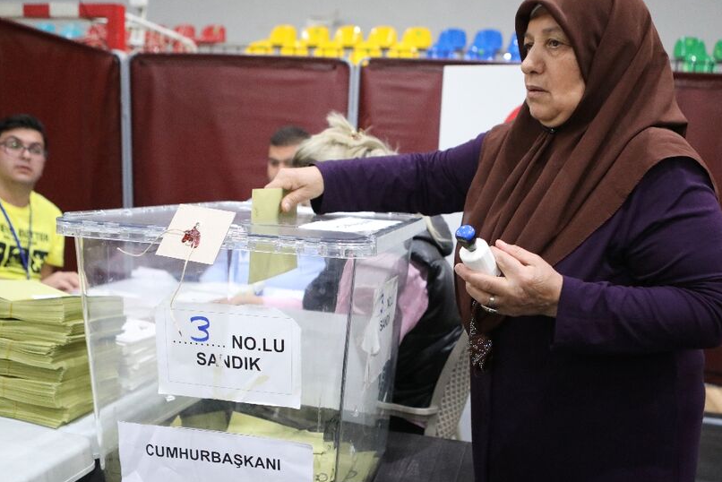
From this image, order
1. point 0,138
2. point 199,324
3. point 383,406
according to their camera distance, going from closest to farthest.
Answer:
point 199,324 < point 383,406 < point 0,138

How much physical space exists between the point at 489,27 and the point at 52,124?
220 inches

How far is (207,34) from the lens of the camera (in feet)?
24.5

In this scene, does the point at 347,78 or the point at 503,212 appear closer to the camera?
the point at 503,212

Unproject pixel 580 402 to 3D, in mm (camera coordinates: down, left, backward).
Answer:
(212, -288, -768)

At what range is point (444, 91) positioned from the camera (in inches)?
82.3

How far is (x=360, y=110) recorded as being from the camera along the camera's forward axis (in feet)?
9.89

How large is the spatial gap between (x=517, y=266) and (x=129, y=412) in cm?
53

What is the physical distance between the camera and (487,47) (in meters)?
6.37

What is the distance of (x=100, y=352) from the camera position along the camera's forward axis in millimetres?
776

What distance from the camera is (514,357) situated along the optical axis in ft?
2.62

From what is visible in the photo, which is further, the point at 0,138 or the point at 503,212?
the point at 0,138

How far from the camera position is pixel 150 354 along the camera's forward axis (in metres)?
0.79

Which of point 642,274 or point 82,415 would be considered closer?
point 642,274

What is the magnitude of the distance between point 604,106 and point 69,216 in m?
0.71

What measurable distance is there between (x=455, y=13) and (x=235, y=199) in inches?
194

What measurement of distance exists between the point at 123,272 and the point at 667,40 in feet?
23.6

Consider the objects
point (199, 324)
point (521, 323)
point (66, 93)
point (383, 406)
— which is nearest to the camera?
point (199, 324)

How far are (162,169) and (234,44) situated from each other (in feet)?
16.4

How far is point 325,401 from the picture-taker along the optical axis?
68 cm

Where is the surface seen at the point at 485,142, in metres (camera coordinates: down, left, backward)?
(-0.17, -0.21, -1.01)

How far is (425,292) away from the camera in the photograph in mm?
1134

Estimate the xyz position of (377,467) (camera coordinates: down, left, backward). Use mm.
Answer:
(342, -25, -888)
